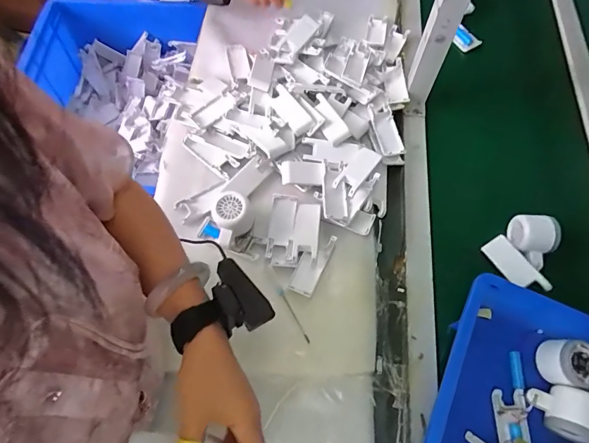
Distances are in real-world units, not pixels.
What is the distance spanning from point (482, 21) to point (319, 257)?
2.036 ft

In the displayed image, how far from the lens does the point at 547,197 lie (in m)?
0.69

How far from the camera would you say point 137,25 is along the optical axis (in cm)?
99.3

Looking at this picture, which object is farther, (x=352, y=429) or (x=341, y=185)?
(x=341, y=185)

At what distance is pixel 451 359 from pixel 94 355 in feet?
1.51

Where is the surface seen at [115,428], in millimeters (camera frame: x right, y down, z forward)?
(-142, 163, 321)

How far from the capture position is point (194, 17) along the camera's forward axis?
96.4 centimetres

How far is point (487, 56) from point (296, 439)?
771 mm

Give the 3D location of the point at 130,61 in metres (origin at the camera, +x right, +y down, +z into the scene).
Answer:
(-0.404, -0.396, 1.002)

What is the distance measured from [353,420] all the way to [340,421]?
17 millimetres

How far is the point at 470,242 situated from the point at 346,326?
0.32 metres

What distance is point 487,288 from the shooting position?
54.6cm

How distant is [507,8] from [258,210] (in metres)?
0.69

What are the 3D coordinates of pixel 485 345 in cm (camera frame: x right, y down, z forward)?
(26.5, 17.2, 56.5)

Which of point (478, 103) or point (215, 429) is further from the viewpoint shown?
point (478, 103)

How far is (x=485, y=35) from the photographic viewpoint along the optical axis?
0.82 metres

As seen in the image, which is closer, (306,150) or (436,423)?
(436,423)

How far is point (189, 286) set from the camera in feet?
1.30

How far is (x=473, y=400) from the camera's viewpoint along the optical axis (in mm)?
535

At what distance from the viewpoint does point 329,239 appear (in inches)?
24.51

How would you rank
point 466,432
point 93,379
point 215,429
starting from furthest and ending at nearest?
point 466,432 > point 215,429 > point 93,379

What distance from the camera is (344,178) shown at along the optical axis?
64.1 cm

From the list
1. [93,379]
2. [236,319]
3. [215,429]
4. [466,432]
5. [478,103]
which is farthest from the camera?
[478,103]
